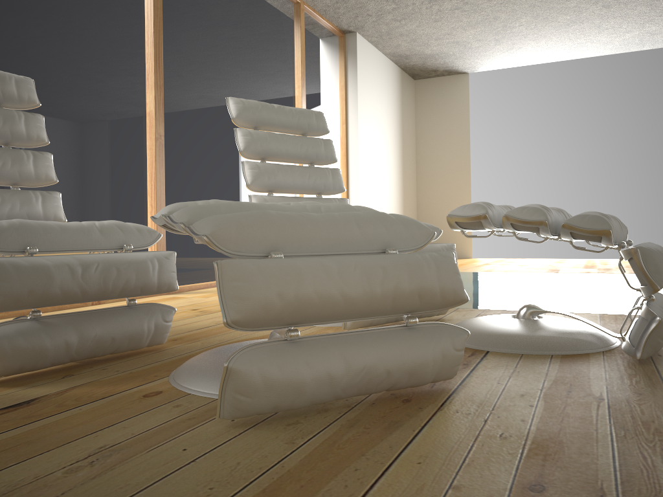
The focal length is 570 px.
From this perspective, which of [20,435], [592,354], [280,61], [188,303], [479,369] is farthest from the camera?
[280,61]

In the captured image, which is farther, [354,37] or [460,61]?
[460,61]

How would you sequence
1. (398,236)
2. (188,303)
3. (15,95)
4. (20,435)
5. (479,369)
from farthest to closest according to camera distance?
(188,303), (15,95), (479,369), (398,236), (20,435)

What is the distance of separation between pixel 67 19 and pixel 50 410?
7.68 ft

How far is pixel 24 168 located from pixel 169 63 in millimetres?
1732

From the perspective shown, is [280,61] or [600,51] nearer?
[280,61]

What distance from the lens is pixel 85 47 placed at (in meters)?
2.96

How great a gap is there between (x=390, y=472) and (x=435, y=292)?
0.46 metres

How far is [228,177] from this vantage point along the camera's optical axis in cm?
409

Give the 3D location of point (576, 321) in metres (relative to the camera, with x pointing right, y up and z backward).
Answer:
(0.78, -0.29, -1.82)

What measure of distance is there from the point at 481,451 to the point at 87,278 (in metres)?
1.06

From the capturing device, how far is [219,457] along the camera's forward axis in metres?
0.89

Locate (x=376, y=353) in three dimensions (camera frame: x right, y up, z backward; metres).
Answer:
(0.09, -0.24, -1.13)

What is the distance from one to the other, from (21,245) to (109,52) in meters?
1.99

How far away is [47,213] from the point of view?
79.9 inches

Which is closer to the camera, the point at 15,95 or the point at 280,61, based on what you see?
the point at 15,95

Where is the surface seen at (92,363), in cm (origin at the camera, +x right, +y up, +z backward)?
(-66, -36, -158)

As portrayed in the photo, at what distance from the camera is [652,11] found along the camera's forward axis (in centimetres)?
555

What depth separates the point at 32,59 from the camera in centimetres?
268

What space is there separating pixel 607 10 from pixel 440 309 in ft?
17.6

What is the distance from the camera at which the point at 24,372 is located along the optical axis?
1399 mm

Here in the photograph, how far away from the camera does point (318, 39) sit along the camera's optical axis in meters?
5.47

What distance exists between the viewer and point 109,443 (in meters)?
0.96
